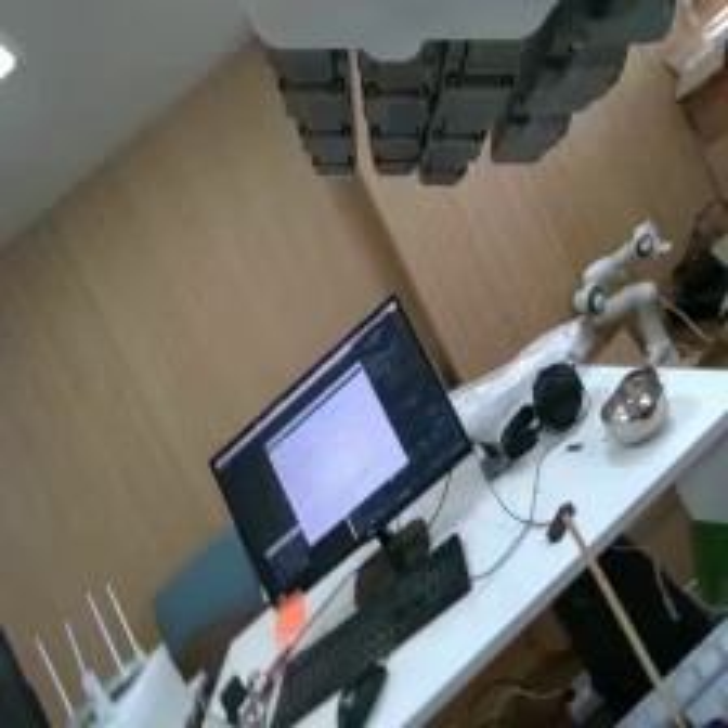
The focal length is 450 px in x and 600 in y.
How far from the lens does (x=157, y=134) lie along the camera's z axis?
2648 millimetres

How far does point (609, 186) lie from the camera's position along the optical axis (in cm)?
279.1

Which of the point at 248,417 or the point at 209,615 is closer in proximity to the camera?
the point at 209,615

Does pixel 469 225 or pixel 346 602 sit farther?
pixel 469 225

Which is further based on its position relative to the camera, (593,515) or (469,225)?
(469,225)

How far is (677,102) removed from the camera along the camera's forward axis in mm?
2825

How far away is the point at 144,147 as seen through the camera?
8.680 feet

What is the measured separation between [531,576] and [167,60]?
2551mm

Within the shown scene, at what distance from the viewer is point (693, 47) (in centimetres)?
281.3

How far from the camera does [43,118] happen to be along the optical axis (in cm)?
212.1

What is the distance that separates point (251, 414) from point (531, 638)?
174.7 centimetres

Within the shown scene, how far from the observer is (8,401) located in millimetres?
2599

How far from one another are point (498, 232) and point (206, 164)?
5.795 feet

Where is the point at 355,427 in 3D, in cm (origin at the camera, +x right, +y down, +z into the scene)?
(-3.0, 11.4, 103.1)

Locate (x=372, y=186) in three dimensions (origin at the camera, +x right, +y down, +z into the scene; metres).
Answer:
(0.020, -0.761, 2.567)

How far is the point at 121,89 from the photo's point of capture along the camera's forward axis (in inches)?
89.87

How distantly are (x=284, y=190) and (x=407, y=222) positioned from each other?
76.2cm
